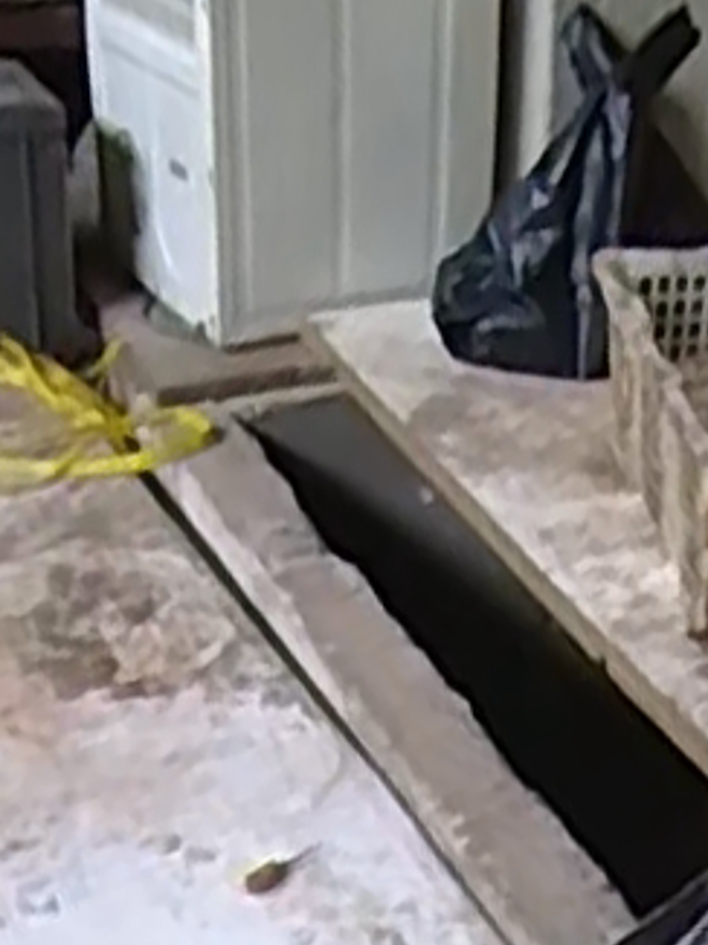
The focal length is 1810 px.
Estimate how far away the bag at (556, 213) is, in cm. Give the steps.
Opposite edges: (689, 8), (503, 372)
Real size ≈ 36.4 cm
Size in pixels = sqrt((689 - 503)^2 + (372 - 8)^2) = 409 px
Distance = focal length * real size / size in pixels = 1810 * 36.4 / 409 = 161.1 cm
